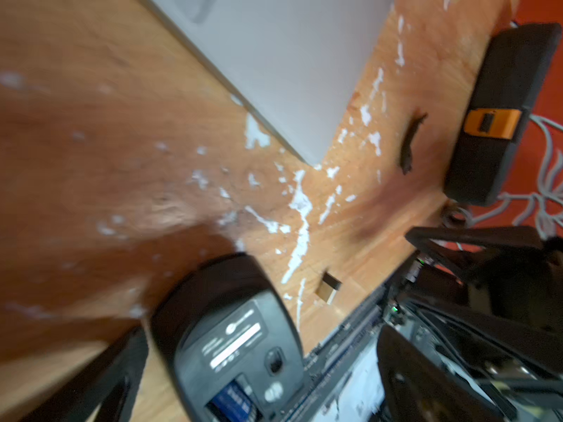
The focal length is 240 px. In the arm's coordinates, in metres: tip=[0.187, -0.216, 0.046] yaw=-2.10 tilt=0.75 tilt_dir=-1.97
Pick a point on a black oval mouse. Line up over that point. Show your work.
Black oval mouse: at (229, 329)
Where the gripper would land: (250, 331)
Offset right in the picture: about -0.009 m
Offset up in the picture: about 0.005 m
Picture right, in the arm's axes = (cos(yaw), sin(yaw)) = (cos(-2.10), sin(-2.10)) = (-0.505, -0.863)
Picture up, in the arm's axes = (-sin(yaw), cos(yaw)) = (0.863, -0.505)
Move = offset right * picture right + offset up * picture up = -0.009 * (-0.505, -0.863) + 0.005 * (0.863, -0.505) = (0.009, 0.005) m
New position = tip + move = (0.187, -0.216) + (0.009, 0.005) = (0.196, -0.211) m
Distance to move = sqrt(0.009^2 + 0.005^2) = 0.010 m
Lined up before moving (within 0.02 m)? 0.010 < 0.02, so yes
